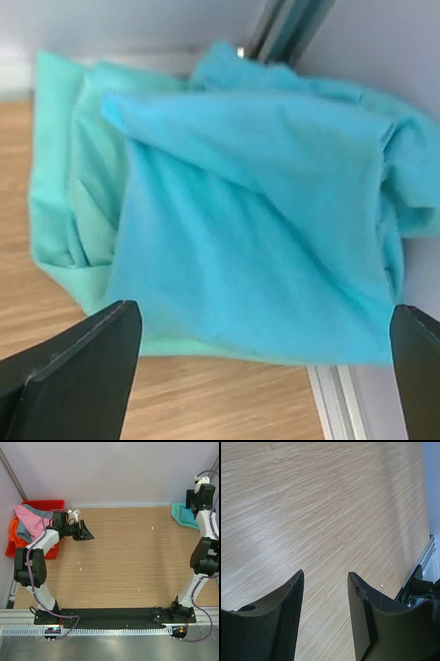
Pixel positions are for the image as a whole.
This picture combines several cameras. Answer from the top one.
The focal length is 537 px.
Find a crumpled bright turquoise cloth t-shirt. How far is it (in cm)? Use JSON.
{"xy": [256, 222], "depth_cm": 31.6}
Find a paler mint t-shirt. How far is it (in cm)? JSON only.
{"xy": [62, 235], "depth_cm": 32.4}
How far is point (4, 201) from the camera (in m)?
0.335
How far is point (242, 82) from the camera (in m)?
0.333
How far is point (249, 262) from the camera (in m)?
0.312
